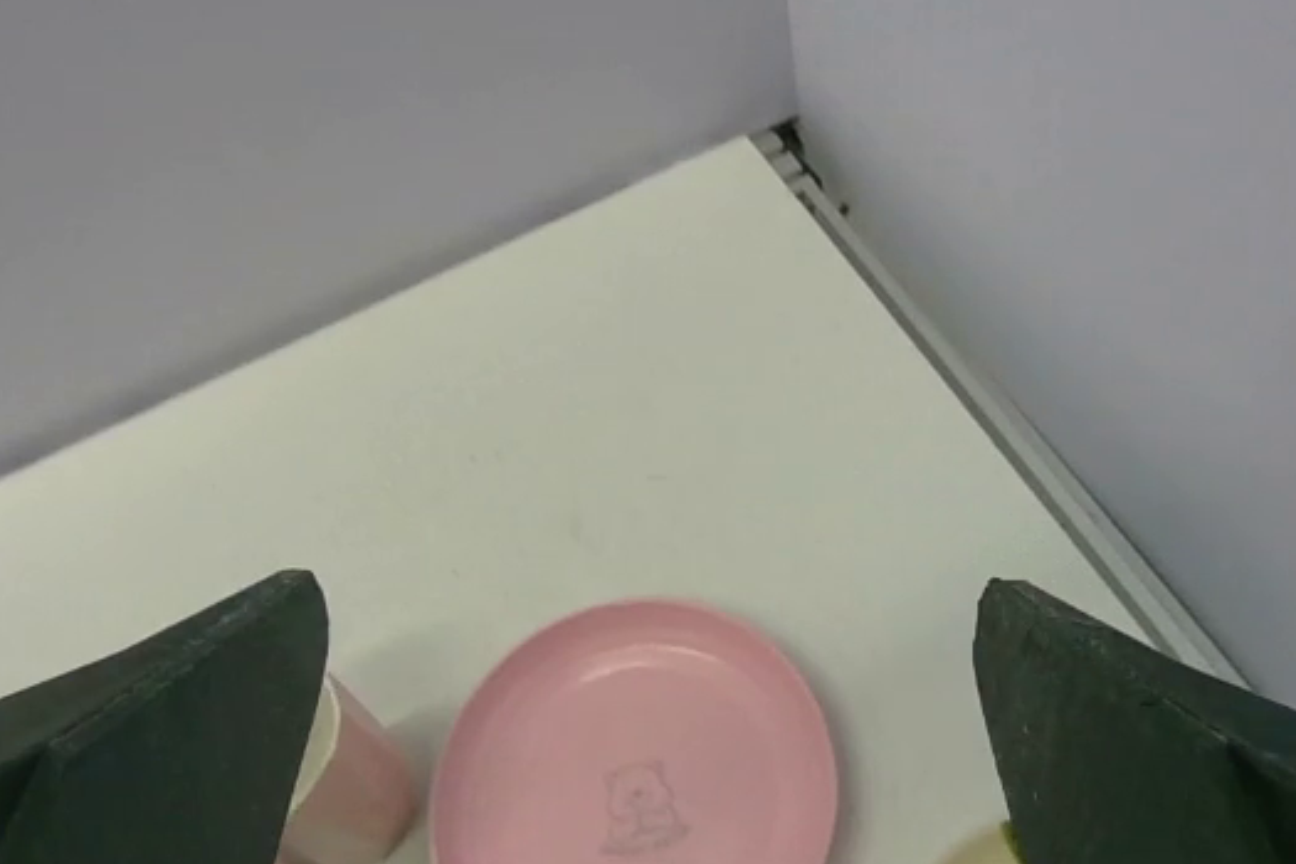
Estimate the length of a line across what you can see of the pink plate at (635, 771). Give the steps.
Actual span: about 19.7 cm
Edge pixels: (433, 808), (835, 808)
Span in the image = 835 - 433 = 402 px
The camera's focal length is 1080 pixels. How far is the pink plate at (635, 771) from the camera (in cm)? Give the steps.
Distance from the camera = focal length * actual span / span in the image = 1080 * 19.7 / 402 = 52.9 cm
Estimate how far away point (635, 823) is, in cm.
52.3
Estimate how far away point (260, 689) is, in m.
0.12
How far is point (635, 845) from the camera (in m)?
0.52
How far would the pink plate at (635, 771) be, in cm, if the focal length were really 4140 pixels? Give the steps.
Distance from the camera = focal length * actual span / span in the image = 4140 * 19.7 / 402 = 202.9 cm
